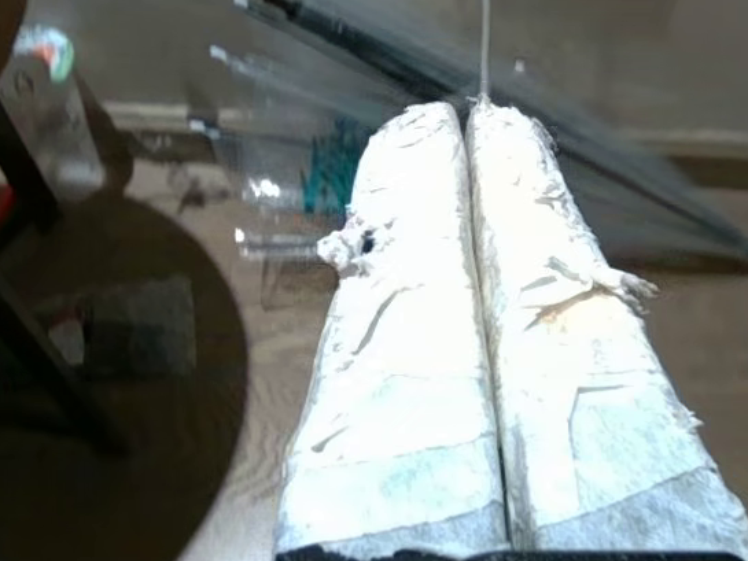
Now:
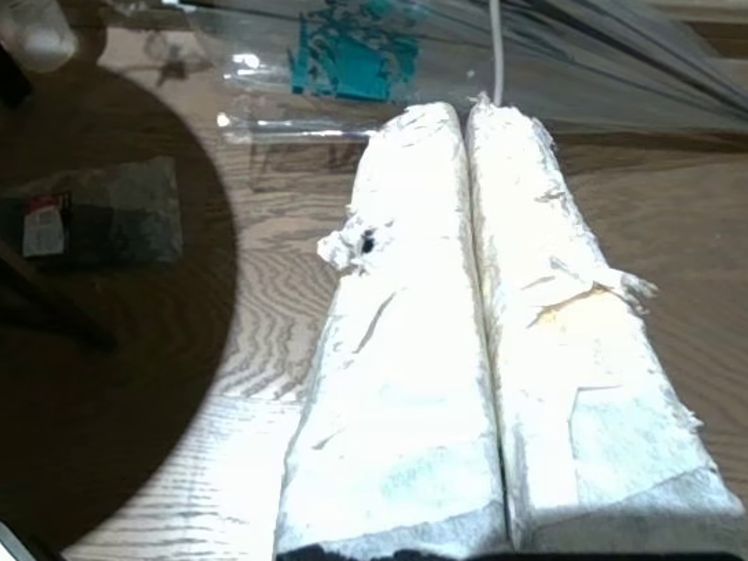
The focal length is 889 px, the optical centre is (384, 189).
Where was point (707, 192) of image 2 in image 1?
[690, 310]
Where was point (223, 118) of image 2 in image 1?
[239, 234]
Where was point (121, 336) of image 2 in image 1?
[134, 444]
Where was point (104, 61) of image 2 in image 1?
[130, 190]
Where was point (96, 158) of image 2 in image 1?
[119, 277]
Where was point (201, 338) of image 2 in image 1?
[210, 445]
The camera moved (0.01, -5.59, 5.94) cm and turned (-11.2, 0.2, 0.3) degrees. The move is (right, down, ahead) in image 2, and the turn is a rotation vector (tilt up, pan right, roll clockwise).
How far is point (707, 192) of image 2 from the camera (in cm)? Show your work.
In image 1: (690, 310)
Lens distortion: small
Corrected for the turn = (690, 310) rotated by (11.2, -0.2, -0.3) degrees = (685, 134)
Shift in y = 134 - 192 = -58 px
Pixels from centre = 134 - 189 = -55 px
Depth = (focal length * move down - pixels from centre * move ahead) / shift = (889 * (-5.59) - (-55) * 5.94) / (-58) = (-4969.51 - (-326.7)) / (-58) = -4642.81 / (-58) = 80.0 cm
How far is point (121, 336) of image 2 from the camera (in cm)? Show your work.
In image 1: (134, 444)
Lens distortion: small
Corrected for the turn = (134, 444) rotated by (11.2, -0.2, -0.3) degrees = (140, 265)
Shift in y = 265 - 336 = -71 px
Pixels from centre = 265 - 189 = 76 px
Depth = (focal length * move down - pixels from centre * move ahead) / shift = (889 * (-5.59) - 76 * 5.94) / (-71) = (-4969.51 - 451.44) / (-71) = -5420.95 / (-71) = 76.4 cm
